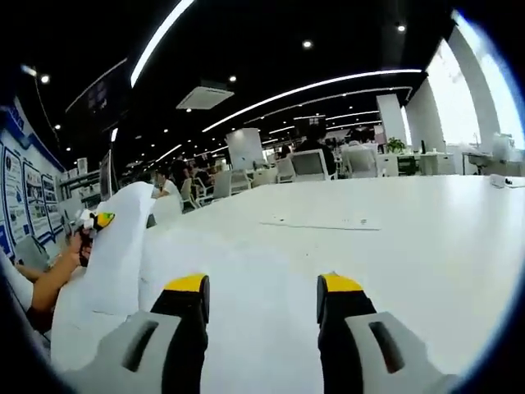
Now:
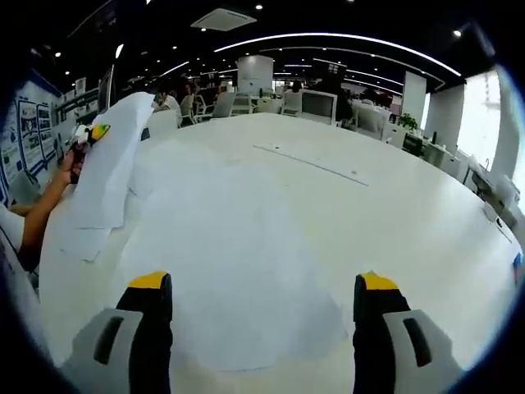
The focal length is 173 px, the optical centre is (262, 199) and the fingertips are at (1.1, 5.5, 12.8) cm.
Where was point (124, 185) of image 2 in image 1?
[136, 273]
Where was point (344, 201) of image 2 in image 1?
[362, 255]
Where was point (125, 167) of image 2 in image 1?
[135, 255]
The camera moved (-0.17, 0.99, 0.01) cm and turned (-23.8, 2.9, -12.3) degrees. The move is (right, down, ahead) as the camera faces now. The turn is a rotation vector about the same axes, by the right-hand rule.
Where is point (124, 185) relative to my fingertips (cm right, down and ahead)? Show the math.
Same point in image 1: (136, 273)
Lens distortion: too large to triangulate
Estimated depth ≈ 19.2 cm
Right of the camera ≈ -20.2 cm
Down from the camera ≈ -2.0 cm
Offset = (right, down, depth) − fingertips = (-20.2, -2.0, 19.2) − (1.1, 5.5, 12.8) = (-21.3, -7.5, 6.4) cm
Between the fingers? no
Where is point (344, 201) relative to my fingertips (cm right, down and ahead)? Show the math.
Same point in image 1: (362, 255)
Lens distortion: too large to triangulate
Estimated depth ≈ 24.4 cm
Right of the camera ≈ 12.6 cm
Down from the camera ≈ 0.3 cm
Offset = (right, down, depth) − fingertips = (12.6, 0.3, 24.4) − (1.1, 5.5, 12.8) = (11.5, -5.2, 11.6) cm
Between the fingers? no
